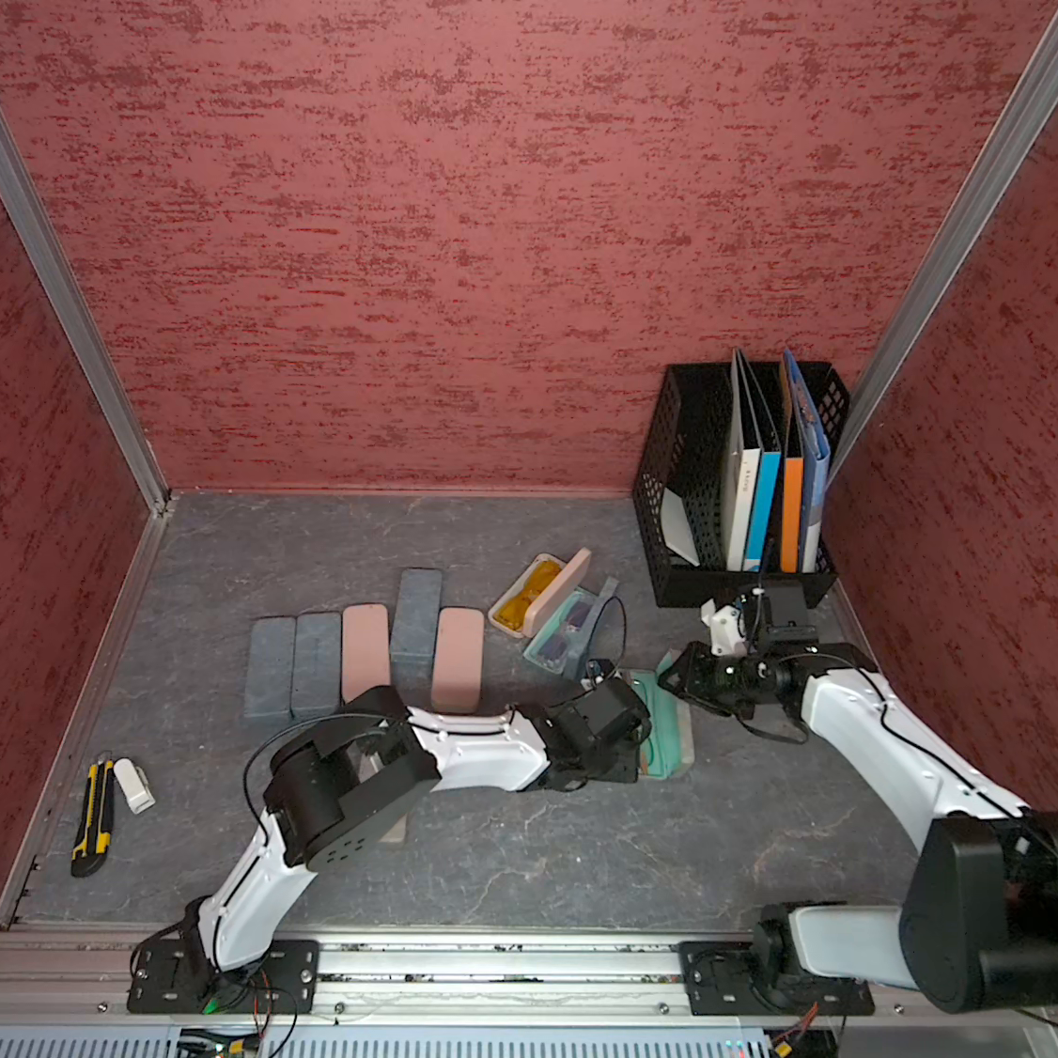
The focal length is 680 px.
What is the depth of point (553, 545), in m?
1.17
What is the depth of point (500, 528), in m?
1.19
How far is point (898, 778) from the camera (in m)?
0.51
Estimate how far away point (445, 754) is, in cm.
55.0
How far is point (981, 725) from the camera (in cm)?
86.7
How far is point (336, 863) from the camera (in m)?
0.53
